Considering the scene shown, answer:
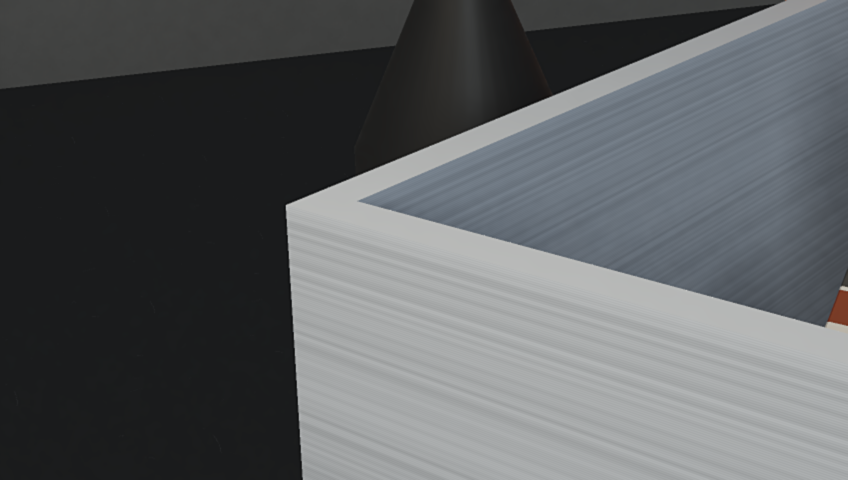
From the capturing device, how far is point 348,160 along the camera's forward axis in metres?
3.173

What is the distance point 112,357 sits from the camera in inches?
90.88

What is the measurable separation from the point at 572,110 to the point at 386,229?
10.7cm

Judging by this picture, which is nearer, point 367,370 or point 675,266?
point 367,370

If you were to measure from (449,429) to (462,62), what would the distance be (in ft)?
0.535

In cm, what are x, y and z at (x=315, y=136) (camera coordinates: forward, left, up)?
(333.6, 24.5, 23.4)

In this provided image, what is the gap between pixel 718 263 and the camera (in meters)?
0.533

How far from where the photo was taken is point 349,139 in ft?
10.858

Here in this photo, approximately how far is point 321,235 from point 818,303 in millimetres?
320

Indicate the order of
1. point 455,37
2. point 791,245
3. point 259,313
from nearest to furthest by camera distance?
point 455,37 → point 791,245 → point 259,313

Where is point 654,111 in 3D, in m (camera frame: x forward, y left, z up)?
(0.472, -0.074, 0.041)

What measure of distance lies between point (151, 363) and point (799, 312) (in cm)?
178.6

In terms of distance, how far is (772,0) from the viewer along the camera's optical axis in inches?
174.69

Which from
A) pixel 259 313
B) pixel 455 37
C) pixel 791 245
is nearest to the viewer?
pixel 455 37

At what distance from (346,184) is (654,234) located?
0.489ft

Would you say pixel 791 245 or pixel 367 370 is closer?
pixel 367 370

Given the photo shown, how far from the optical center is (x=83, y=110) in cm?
357.0

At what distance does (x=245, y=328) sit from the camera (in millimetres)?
2396

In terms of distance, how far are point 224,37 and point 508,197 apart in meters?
3.580

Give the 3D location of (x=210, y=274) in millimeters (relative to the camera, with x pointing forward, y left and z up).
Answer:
(2608, 377, -61)

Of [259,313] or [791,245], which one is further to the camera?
[259,313]

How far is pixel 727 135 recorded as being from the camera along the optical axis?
516mm

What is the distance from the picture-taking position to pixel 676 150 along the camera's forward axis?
489 millimetres
